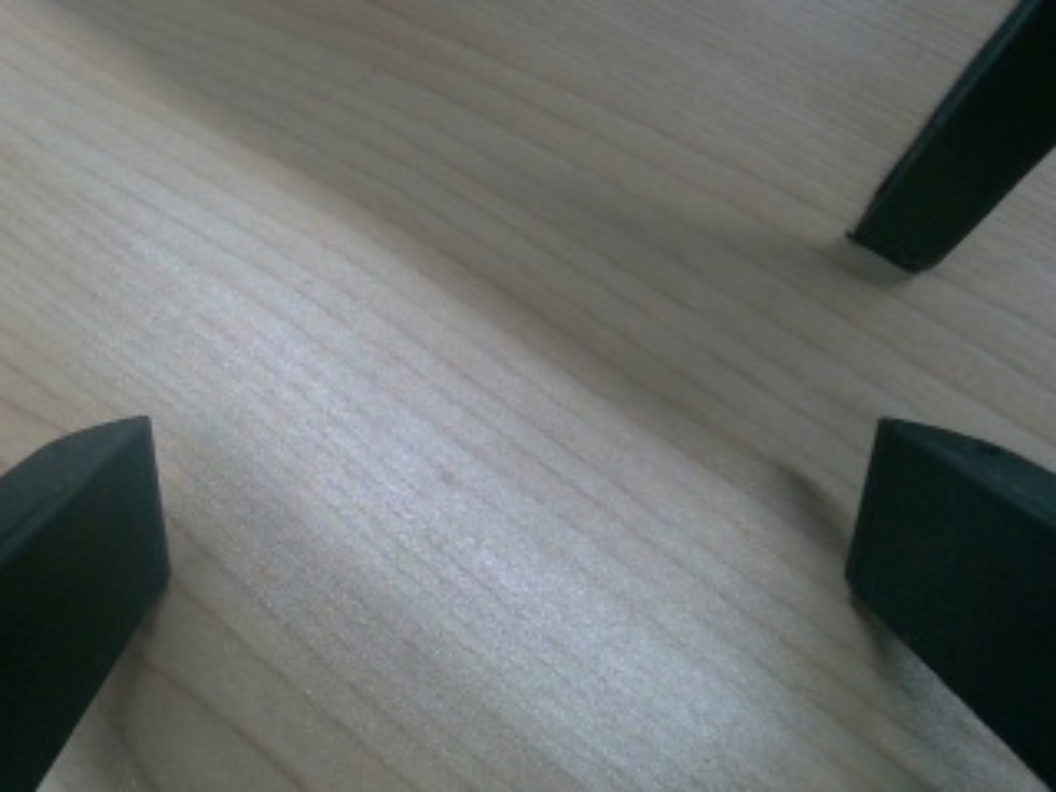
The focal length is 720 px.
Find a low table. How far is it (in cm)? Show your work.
Pixel: (981, 127)
Opposite edges: (958, 83), (1037, 162)
Span in the image = sqrt((1037 - 958)^2 + (162 - 83)^2) = 112 px
True span: about 1.4 cm
Distance = focal length * true span / span in the image = 720 * 1.4 / 112 = 9.0 cm
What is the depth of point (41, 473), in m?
0.07
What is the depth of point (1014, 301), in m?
0.11
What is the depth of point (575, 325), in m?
0.11
